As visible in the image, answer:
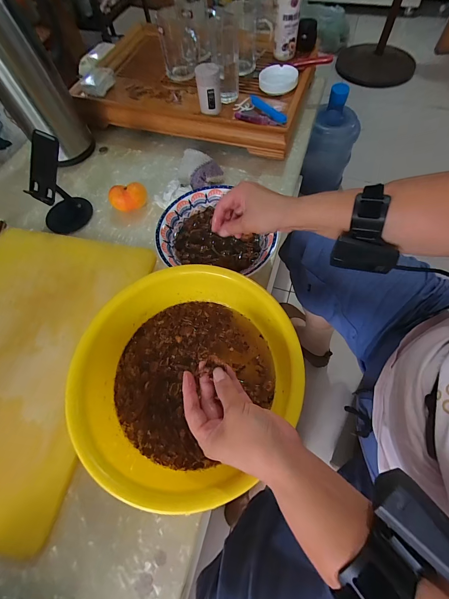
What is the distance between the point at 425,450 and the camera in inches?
10.66

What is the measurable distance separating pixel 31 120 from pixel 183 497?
73.7 centimetres

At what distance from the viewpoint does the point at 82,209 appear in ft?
1.908

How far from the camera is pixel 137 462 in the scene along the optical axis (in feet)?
1.142

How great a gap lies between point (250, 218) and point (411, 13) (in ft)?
8.655

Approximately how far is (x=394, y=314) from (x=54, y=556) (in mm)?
571

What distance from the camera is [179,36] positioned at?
673 millimetres

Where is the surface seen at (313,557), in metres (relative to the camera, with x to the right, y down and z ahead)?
(0.067, 0.193, 0.216)

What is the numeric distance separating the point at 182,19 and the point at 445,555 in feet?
3.203

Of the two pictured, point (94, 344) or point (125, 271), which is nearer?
point (94, 344)

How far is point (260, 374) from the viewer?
1.311ft

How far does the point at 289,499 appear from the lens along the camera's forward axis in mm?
230

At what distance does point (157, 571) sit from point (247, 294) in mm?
351

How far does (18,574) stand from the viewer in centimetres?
35.9

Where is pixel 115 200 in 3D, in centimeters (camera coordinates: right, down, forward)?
(-21.6, -20.0, 55.2)

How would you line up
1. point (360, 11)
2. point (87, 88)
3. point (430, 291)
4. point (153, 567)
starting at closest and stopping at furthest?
point (153, 567) → point (430, 291) → point (87, 88) → point (360, 11)

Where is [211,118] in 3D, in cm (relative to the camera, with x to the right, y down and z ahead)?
(-2.8, -39.6, 58.8)

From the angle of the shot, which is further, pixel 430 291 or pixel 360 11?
pixel 360 11

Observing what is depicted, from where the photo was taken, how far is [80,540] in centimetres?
36.5

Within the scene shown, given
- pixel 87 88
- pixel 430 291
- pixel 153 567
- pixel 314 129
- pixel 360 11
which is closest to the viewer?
pixel 153 567

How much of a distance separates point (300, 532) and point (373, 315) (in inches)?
13.76

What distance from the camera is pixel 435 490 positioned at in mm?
264

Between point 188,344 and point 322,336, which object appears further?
point 322,336
